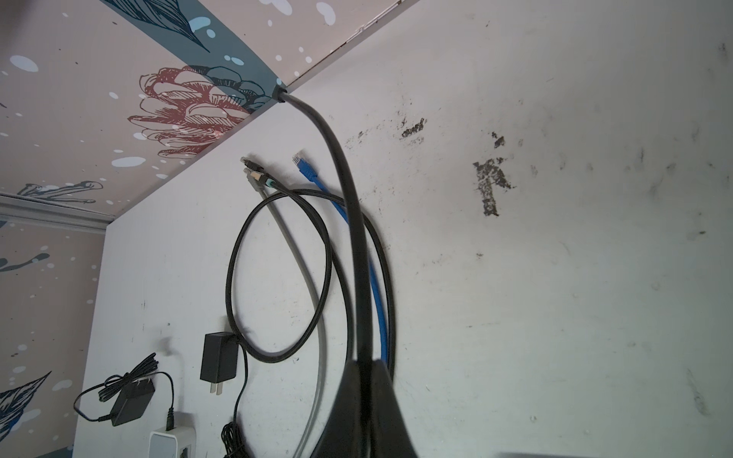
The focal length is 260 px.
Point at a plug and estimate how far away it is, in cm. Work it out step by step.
Position in the image: (220, 342)
Endpoints: (202, 360), (236, 365)
Size in the image = √((236 − 202)² + (365 − 360)²) = 34 px
Real size ≈ 4.1 cm
Depth = focal length × real size ÷ size in the image = 260 × 4.1 ÷ 34 = 31.4 cm
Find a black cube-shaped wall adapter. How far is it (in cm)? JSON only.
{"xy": [136, 393], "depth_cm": 37.9}
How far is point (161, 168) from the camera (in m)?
0.539
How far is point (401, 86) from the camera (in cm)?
27.7
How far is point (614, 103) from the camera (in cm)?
18.3
